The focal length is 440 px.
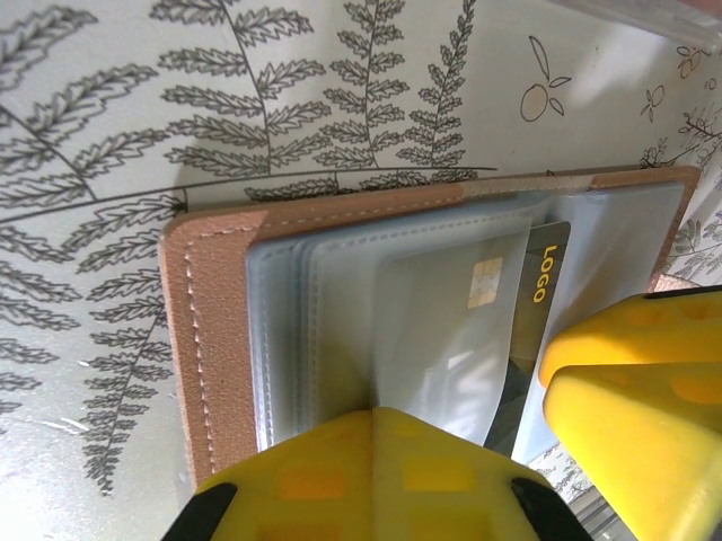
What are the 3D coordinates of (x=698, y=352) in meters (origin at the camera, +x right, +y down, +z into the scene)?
(0.081, 0.020, 0.105)

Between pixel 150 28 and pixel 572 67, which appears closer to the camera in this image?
pixel 150 28

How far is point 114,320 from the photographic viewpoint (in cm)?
6.6

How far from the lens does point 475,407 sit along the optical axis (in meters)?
0.117

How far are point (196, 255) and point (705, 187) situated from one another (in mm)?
184

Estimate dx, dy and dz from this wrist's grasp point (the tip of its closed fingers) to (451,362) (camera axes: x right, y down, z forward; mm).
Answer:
(19, -13, 9)

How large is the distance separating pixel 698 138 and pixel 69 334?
0.182 meters

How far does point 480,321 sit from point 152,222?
7.3 cm

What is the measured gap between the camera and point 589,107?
0.107m

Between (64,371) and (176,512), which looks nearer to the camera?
(64,371)

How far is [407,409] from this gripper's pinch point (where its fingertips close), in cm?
1.0

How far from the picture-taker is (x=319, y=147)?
73 mm

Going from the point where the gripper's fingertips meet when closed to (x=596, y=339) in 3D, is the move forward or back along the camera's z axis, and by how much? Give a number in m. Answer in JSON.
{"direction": "forward", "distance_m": 0.023}

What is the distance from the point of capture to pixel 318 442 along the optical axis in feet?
0.249

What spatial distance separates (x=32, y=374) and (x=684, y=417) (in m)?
0.110

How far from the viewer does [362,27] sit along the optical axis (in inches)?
2.69

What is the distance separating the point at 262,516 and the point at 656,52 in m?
0.137

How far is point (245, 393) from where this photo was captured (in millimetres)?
81

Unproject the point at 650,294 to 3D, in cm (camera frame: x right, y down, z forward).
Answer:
(8.4, 0.7, 12.8)

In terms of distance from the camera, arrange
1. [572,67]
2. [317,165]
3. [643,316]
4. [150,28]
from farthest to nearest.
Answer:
[643,316]
[572,67]
[317,165]
[150,28]

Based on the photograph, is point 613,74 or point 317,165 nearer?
point 317,165

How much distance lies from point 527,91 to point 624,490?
86 mm

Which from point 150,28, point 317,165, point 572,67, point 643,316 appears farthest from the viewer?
point 643,316

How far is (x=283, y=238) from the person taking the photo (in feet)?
0.236

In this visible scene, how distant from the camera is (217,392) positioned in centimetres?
7.8

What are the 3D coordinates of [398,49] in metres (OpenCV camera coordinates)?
(0.006, -0.037, 0.073)

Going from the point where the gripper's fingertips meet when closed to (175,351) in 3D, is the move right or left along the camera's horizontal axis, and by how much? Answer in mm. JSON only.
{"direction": "left", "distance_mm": 32}
